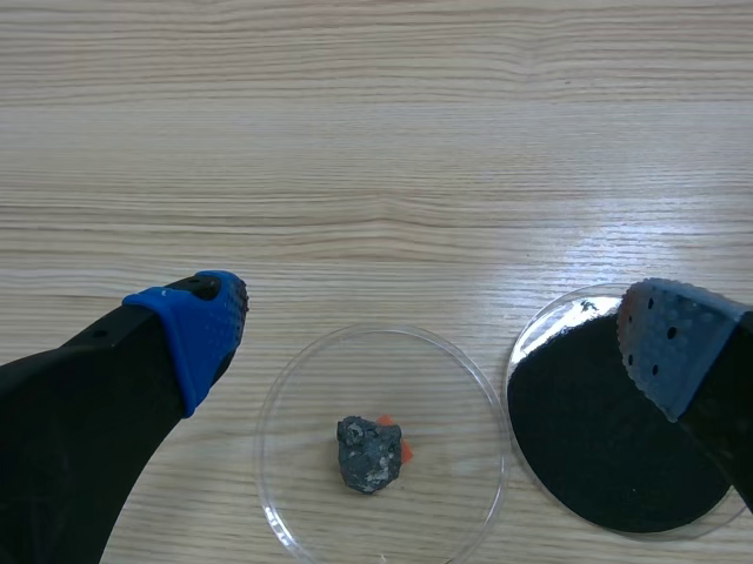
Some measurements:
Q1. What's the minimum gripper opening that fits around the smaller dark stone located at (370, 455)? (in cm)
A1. 2.1 cm

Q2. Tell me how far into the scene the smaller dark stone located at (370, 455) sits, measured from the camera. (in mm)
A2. 156 mm

